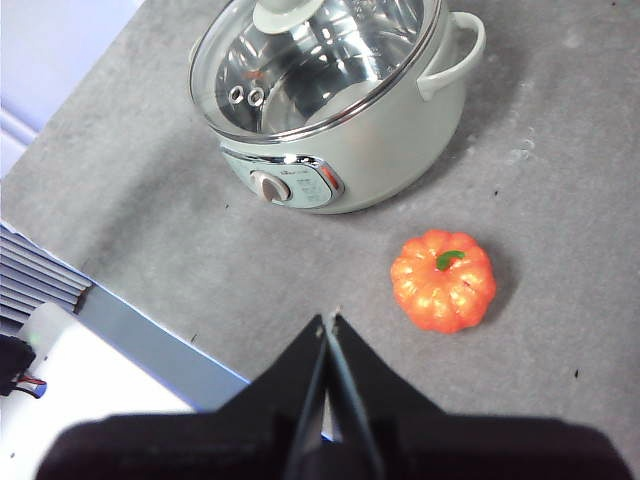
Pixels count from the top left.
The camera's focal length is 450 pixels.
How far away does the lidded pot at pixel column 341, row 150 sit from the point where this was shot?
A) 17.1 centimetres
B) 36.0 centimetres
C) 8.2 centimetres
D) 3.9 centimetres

B) 36.0 centimetres

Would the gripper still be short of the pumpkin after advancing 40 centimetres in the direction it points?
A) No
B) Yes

A) No

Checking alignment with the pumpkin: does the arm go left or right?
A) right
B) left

A) right

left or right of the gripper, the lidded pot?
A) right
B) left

A) right

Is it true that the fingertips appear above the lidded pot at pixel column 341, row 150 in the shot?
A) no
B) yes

A) no

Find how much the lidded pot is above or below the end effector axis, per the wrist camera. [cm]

Up 0.8 centimetres

